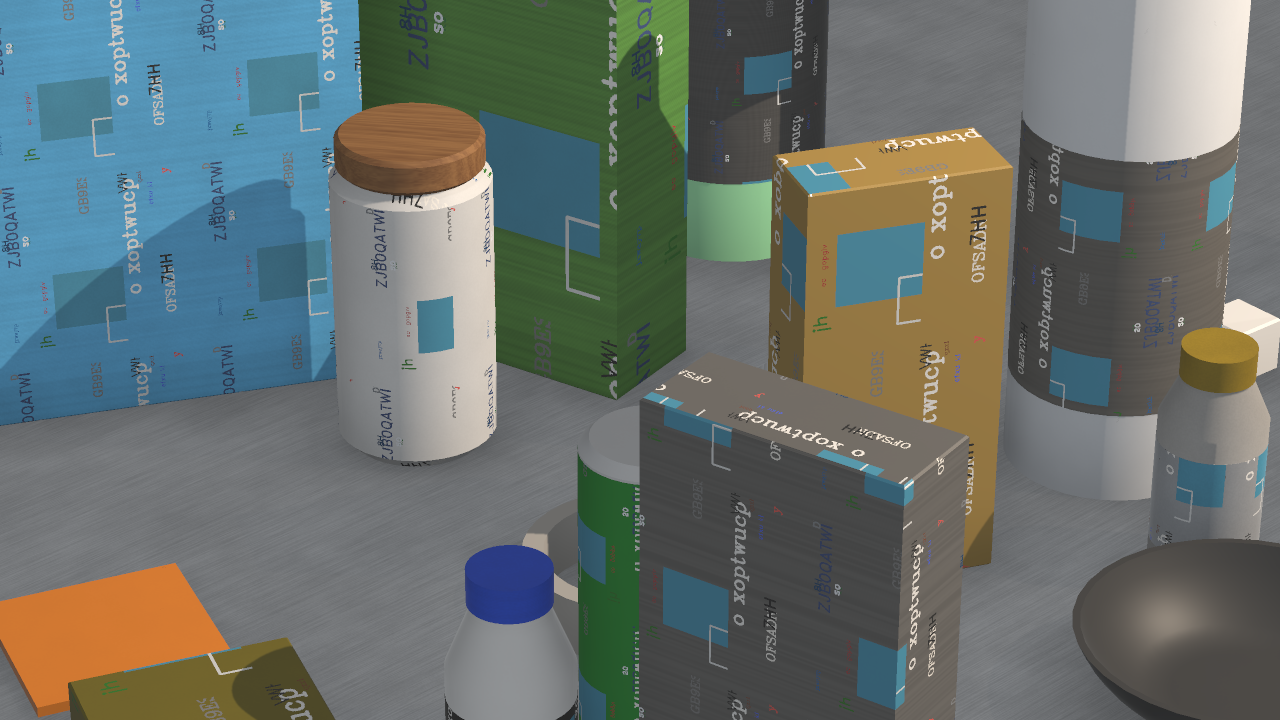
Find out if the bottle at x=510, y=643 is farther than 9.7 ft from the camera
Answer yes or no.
No
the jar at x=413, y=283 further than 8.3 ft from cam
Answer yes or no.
No
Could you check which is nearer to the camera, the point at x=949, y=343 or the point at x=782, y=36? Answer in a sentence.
The closer one is the point at x=949, y=343.
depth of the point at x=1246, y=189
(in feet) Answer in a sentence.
It's about 5.8 ft away.
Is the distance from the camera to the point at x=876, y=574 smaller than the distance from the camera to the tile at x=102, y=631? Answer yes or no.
Yes
